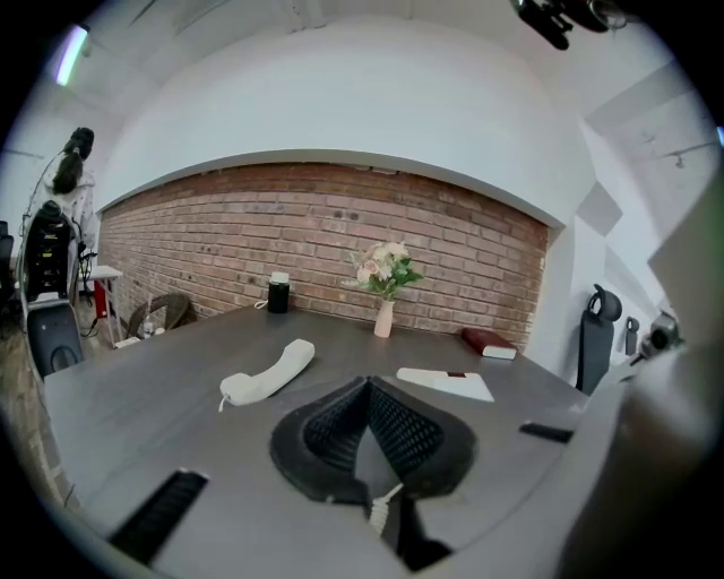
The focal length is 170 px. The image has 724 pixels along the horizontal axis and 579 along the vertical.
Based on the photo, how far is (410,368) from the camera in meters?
0.407

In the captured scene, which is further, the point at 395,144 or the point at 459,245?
the point at 459,245

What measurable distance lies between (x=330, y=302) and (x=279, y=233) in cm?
40.3

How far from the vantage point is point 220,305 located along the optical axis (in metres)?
0.771

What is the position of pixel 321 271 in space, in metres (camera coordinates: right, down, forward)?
(-0.189, -0.081, 0.735)

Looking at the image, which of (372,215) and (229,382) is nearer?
(229,382)

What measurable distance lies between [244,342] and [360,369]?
0.982ft

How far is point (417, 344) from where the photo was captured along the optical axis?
575mm

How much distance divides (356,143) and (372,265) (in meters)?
0.501

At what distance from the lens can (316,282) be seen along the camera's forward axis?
740mm

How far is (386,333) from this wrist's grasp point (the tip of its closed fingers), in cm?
50.1

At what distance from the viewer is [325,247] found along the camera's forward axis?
72.3 centimetres

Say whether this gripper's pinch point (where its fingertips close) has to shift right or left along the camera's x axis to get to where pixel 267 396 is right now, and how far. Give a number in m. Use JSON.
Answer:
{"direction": "left", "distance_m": 0.158}

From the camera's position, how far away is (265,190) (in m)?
0.703

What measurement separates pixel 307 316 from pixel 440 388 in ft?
1.858

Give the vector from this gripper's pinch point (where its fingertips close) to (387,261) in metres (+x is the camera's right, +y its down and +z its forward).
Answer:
(0.061, -0.139, 0.393)

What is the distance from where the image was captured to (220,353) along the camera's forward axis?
0.965 feet

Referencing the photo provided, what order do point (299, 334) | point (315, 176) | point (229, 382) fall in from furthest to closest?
point (315, 176) > point (299, 334) > point (229, 382)

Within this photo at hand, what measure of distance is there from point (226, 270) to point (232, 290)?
10.8 cm

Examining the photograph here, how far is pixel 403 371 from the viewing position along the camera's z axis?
0.870 feet

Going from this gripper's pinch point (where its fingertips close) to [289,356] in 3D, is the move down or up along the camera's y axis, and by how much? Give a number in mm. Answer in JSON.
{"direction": "down", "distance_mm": 78}

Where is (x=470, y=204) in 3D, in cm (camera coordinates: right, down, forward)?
(49.4, -40.5, 67.4)

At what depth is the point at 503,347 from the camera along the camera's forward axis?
51.1 centimetres

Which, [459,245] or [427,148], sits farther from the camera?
[459,245]

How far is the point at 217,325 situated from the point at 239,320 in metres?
0.077

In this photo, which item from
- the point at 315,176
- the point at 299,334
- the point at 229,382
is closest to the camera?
the point at 229,382

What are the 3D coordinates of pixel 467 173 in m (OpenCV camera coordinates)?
(0.406, -0.461, 0.532)
